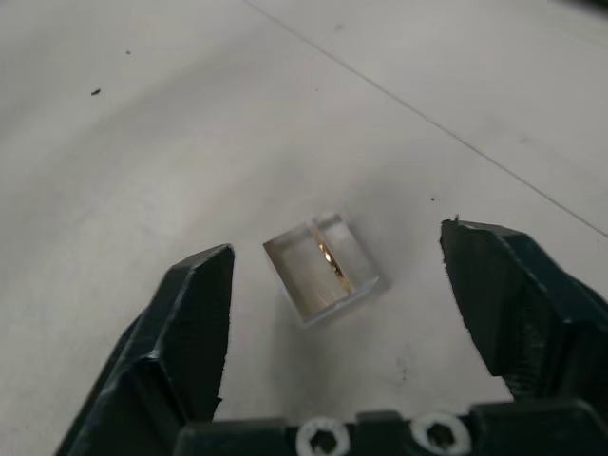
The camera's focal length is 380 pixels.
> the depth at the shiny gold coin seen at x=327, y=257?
around 0.138 meters
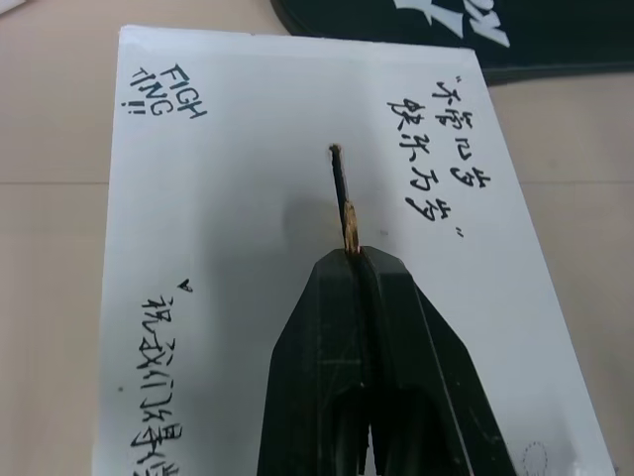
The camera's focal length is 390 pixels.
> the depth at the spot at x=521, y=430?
around 0.104 meters
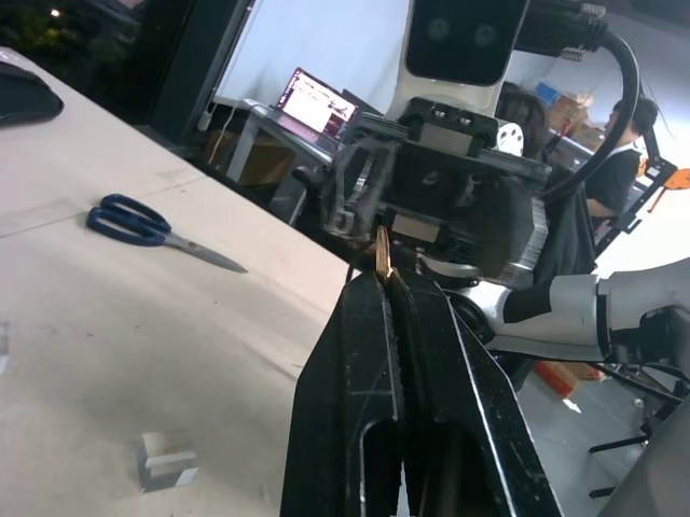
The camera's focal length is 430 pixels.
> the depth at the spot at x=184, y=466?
around 0.266 meters
